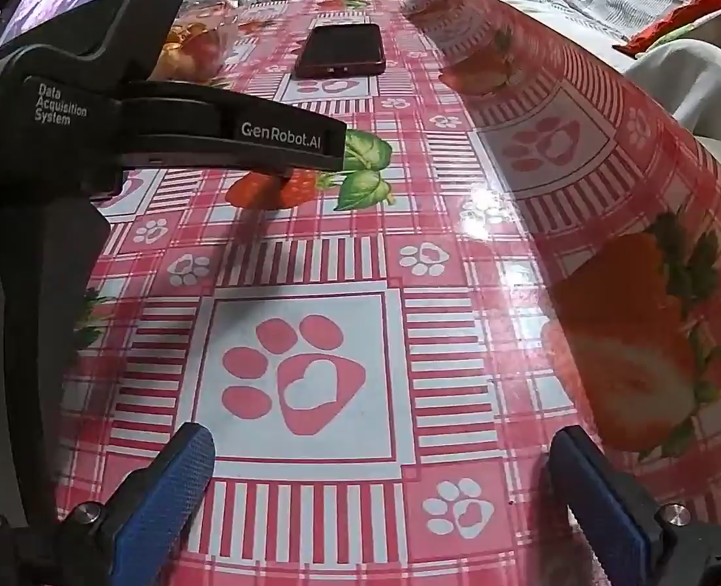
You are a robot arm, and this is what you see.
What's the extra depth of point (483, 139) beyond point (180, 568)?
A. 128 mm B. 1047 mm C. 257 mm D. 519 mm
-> A
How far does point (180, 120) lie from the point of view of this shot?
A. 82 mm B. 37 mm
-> A
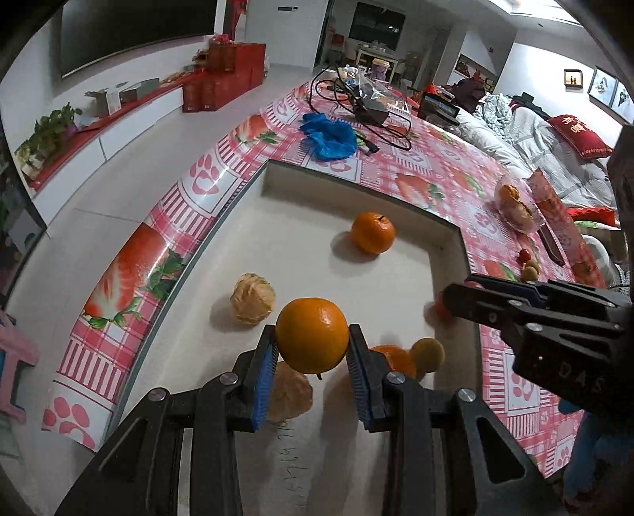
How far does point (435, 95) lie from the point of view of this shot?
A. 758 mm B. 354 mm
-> A
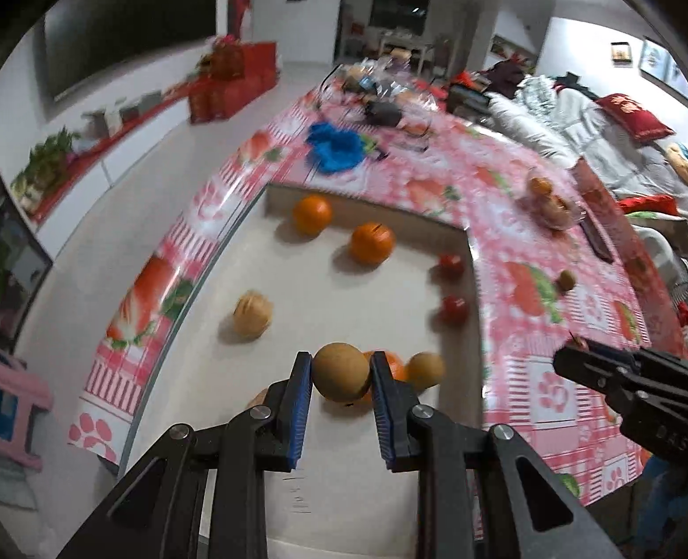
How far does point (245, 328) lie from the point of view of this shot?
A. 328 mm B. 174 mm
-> B
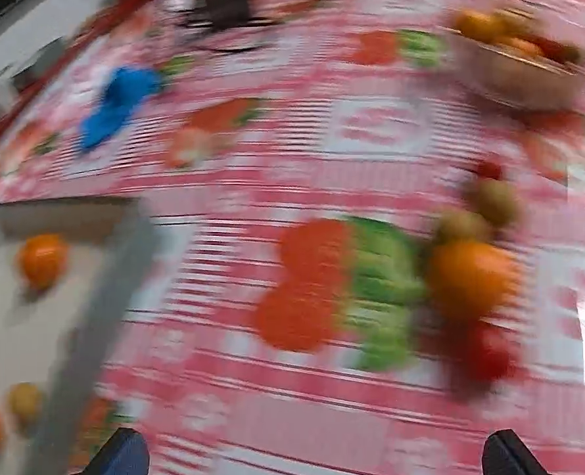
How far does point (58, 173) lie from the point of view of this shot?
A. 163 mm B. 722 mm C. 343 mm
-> C
